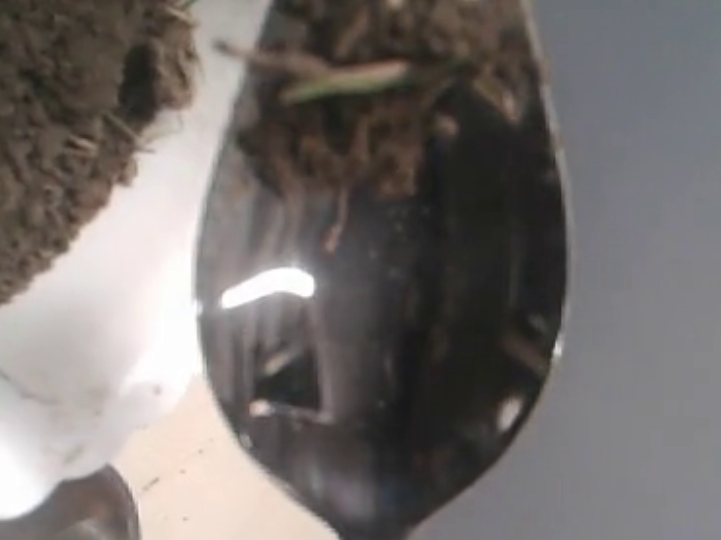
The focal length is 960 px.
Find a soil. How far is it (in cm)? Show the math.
Pixel: (384, 65)
Edges: (262, 88), (534, 88)
Size in the image = 534 - 262 = 272 px
True size: about 2.9 cm
Distance from the camera = focal length * true size / size in the image = 960 * 2.9 / 272 = 10.2 cm
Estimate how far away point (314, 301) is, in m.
0.108
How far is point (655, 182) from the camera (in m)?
0.694
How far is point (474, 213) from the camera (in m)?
0.107
